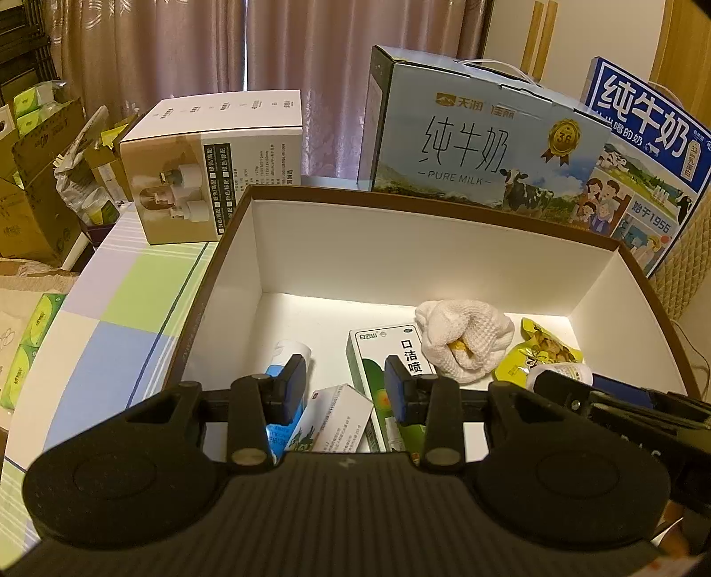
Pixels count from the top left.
How far does the spot at column 163, row 247 sit from the spot at column 584, row 98? [cm] Return JSON. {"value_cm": 57}
Can you tell if the spot at column 111, row 83 is closer to the camera than the spot at column 584, row 98? Return JSON. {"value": false}
Tell me if the spot at column 163, row 247 is farther away than the spot at column 511, row 354. Return JSON. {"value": true}
Is the spot at column 458, row 188 less than 70 centimetres away from where the picture was taken? Return JSON. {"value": true}
Can you tell how far the spot at column 169, row 195 is from the camera? [cm] Return JSON. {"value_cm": 29}
In this picture, how far from the camera is the spot at column 221, row 230? [cm] Return JSON. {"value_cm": 34}
Measure the spot at column 169, row 195 to the spot at column 111, row 83, straight line. [cm] Return JSON. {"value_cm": 125}
how far is the spot at column 221, row 230 from the spot at column 458, row 188 in real life
[cm] Return JSON. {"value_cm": 26}
